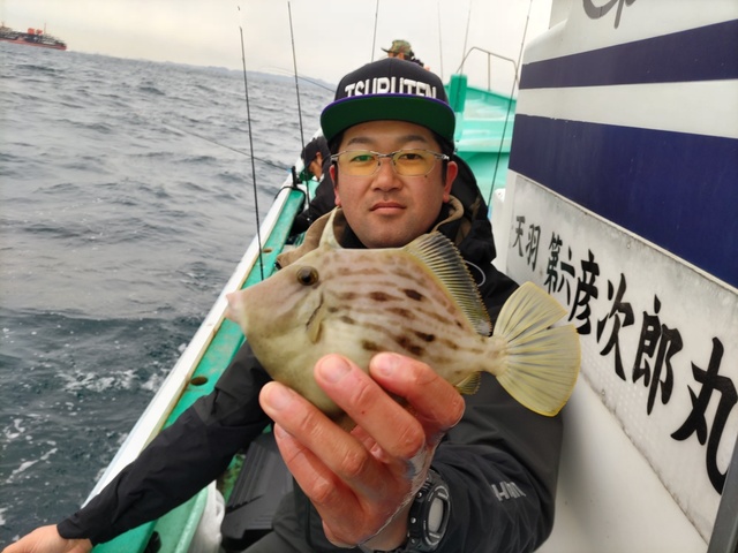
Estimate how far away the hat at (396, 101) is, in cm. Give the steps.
Edges: (320, 117), (455, 117)
Real size ≈ 19.3 cm
Apparent size = 455 - 320 = 135 px
Focal length ≈ 550 px
Distance from the camera = focal length · real size / apparent size = 550 · 19.3 / 135 = 78.6 cm
